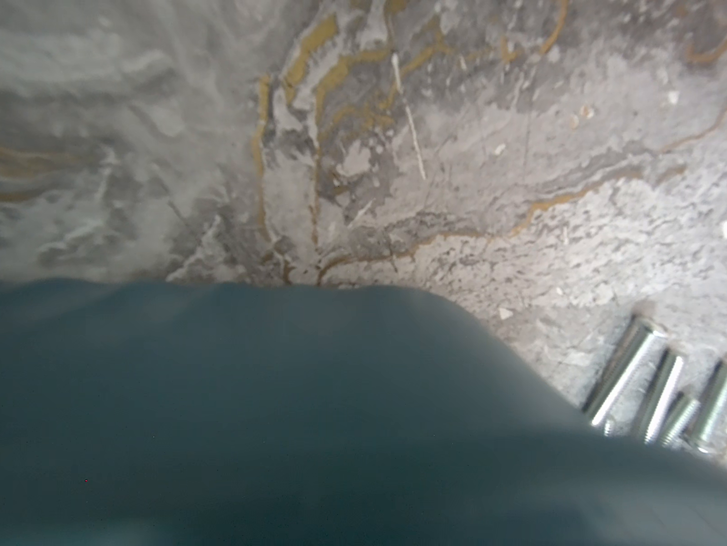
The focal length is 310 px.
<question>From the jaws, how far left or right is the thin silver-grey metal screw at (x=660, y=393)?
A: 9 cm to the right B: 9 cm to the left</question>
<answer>A</answer>
